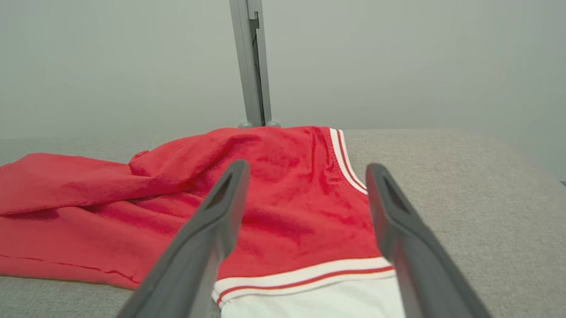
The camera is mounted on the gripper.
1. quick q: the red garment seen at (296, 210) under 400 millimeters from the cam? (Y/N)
Y
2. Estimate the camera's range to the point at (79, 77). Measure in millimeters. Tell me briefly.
From the lens, the point at (79, 77) is about 769 millimeters away.
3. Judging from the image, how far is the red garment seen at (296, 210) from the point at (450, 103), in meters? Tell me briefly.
The distance from the red garment seen at (296, 210) to the point at (450, 103) is 0.591 meters.
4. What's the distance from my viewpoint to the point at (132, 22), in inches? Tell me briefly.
The range from the camera to the point at (132, 22) is 26.9 inches.
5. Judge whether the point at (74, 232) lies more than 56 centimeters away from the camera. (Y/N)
N
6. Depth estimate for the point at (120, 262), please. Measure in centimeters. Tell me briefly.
The point at (120, 262) is at a depth of 25.3 centimeters.
